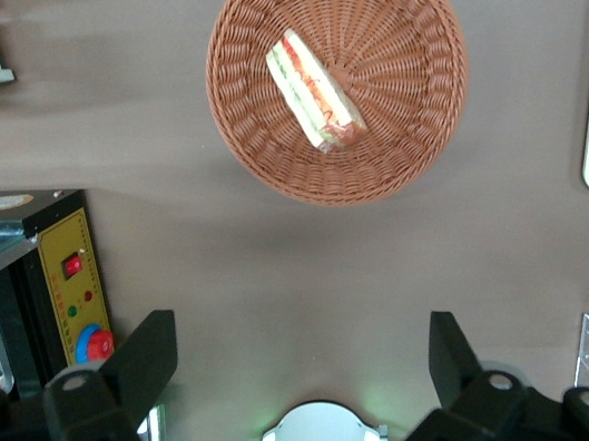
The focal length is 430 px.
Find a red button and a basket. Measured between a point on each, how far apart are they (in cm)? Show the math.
Red button: pixel (71, 265), depth ≈ 54.6 cm
Basket: pixel (371, 15), depth ≈ 50.5 cm
Offset in the image plane ≈ 48.4 cm
Depth offset = 54.6 - 50.5 = 4.1 cm
Distance = √(offset in the image plane² + depth offset²) = √(48.4² + 4.1²) = 48.6 cm
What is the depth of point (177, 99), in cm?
54.7
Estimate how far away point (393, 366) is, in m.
0.658
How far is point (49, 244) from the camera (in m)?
0.508
